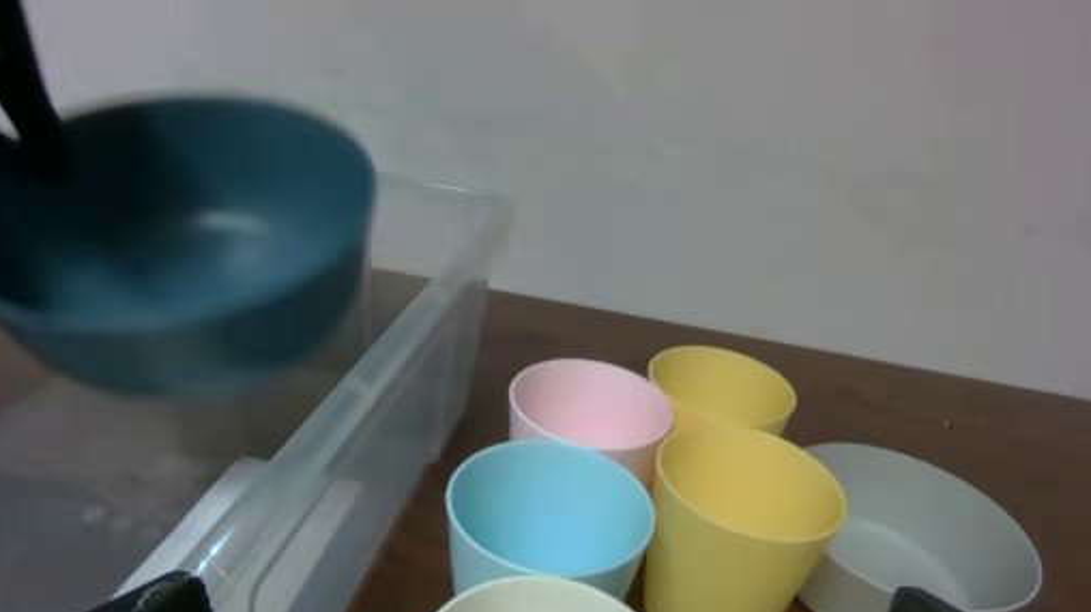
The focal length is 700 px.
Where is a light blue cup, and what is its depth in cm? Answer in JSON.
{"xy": [550, 505], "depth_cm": 29.5}
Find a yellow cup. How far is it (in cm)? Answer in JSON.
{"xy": [750, 503], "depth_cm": 32.2}
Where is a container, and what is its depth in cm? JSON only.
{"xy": [50, 490], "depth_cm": 33.9}
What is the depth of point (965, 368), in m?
0.586
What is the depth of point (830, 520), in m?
0.277
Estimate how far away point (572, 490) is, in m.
0.290
